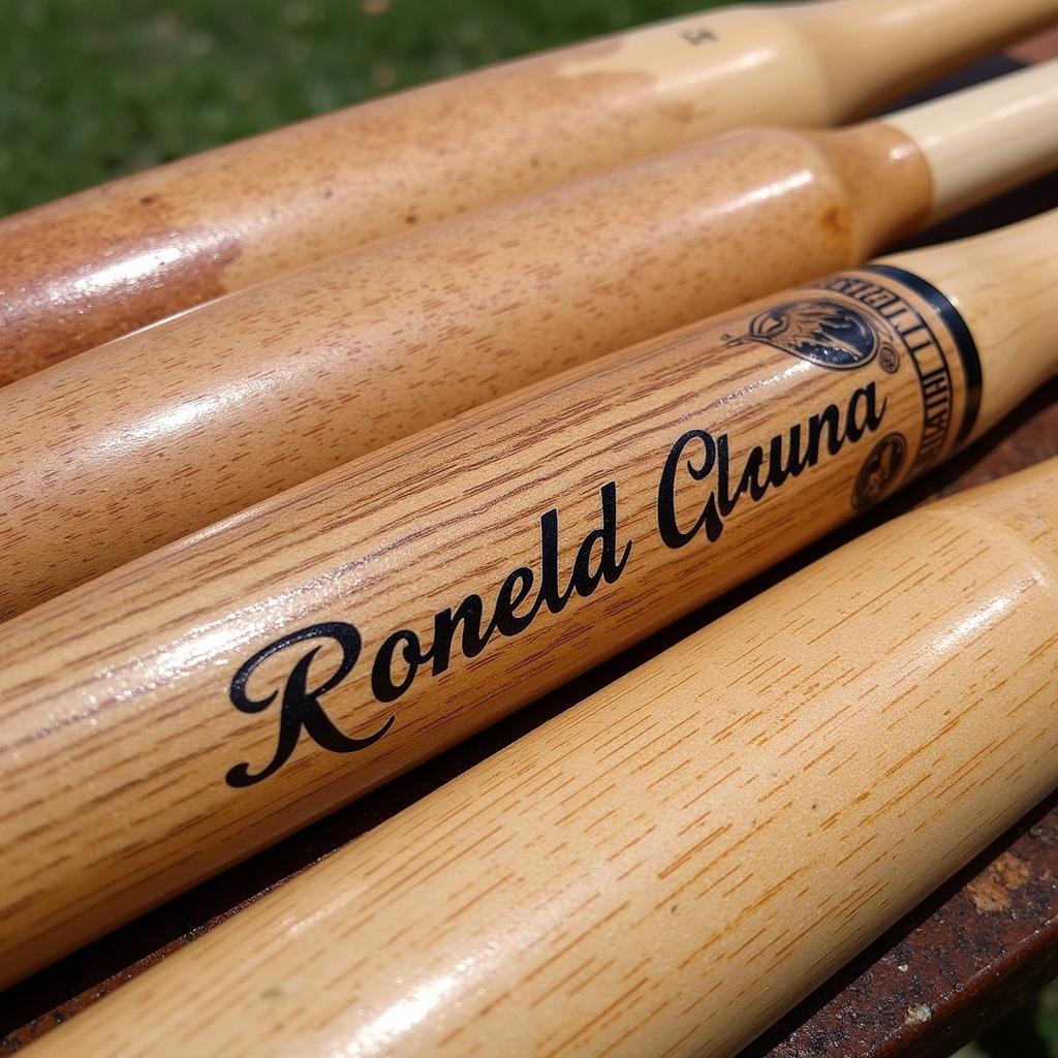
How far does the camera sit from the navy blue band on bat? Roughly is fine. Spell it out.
forty-one centimetres
